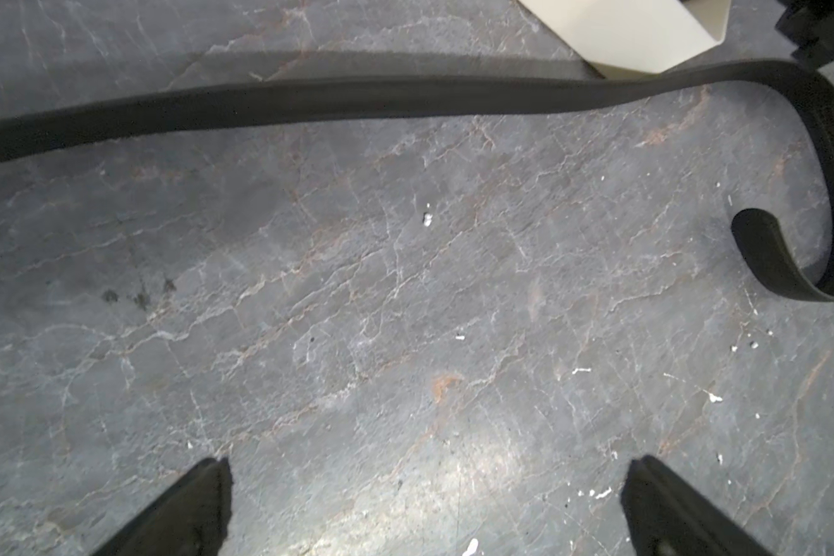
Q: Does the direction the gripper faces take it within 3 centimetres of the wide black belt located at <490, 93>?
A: No.
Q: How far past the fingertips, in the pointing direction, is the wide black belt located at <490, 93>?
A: Around 20 centimetres.
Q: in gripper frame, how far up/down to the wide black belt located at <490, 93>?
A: 4 centimetres up.
